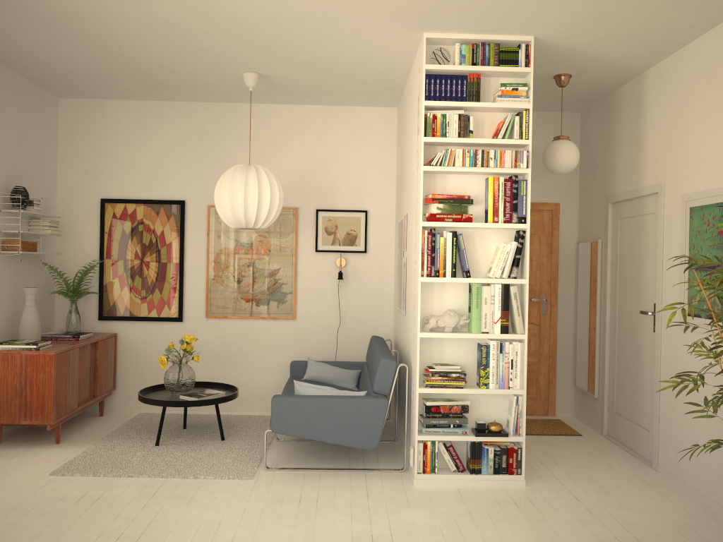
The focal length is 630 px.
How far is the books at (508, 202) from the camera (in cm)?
413.4
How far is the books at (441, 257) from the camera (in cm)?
411.3
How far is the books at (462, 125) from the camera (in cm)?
413.2
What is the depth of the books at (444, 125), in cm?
412.6
